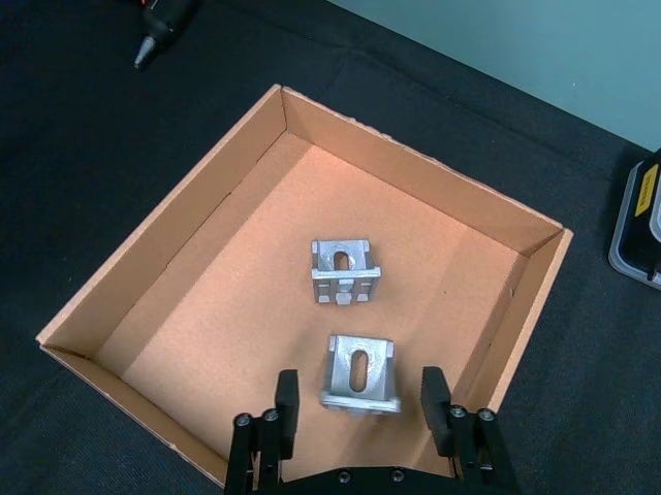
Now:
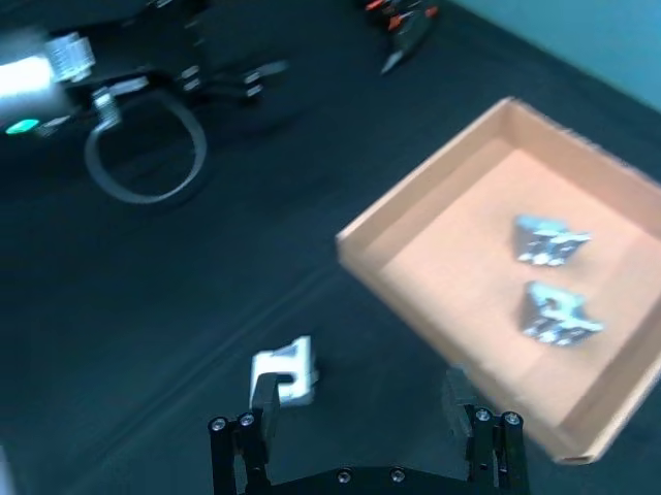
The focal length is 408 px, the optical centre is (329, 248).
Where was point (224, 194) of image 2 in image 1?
out of view
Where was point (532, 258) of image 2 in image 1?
[333, 298]
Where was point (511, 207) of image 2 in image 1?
[309, 228]
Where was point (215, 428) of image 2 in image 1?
on the gripper
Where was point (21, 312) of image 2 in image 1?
out of view
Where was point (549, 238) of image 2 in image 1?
[337, 280]
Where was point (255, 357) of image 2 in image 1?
out of view
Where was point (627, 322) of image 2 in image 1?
[456, 358]
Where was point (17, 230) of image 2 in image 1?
out of view
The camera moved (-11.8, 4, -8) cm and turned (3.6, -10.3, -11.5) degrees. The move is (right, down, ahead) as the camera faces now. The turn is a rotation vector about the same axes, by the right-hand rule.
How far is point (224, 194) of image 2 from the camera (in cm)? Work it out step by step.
Match in image 1: out of view, so can't triangulate
Depth by eye ≈ 36.0 cm
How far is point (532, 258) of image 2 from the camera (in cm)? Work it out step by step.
Match in image 1: (333, 298)
Lens distortion: small
With the camera's turn undone = (333, 298) rotated by (-3.6, 10.3, 11.5) degrees = (394, 332)
Disparity in x = 394 - 532 = -138 px
Pixels from centre = 394 - 329 = 65 px
Depth = (focal length × move right - pixels from centre × move ahead) / disparity = (408 × (-11.8) - 65 × (-8)) / (-138) = (-4814.4 - (-520)) / (-138) = -4294.4 / (-138) = 31.1 cm
